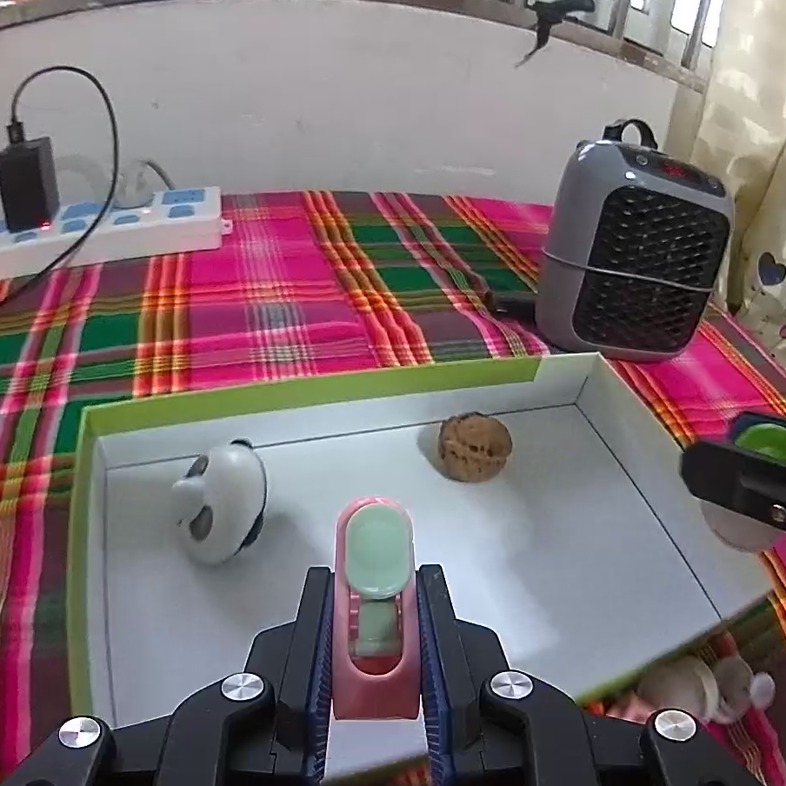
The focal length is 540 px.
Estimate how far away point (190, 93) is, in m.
0.413
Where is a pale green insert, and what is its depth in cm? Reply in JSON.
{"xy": [373, 594], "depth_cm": 10.5}
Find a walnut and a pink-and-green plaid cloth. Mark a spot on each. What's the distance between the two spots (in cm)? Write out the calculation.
Walnut: at (473, 446), depth ≈ 21.3 cm
Pink-and-green plaid cloth: at (215, 325), depth ≈ 28.9 cm
Offset across the image ≈ 14.7 cm
Depth offset = 28.9 − 21.3 = 7.6 cm
Straight-line distance = √(offset across the image² + depth offset²) = √(14.7² + 7.6²) = 16.5 cm
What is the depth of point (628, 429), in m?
0.238
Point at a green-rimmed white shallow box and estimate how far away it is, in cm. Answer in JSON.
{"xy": [634, 550], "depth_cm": 21.1}
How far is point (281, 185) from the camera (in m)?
0.505
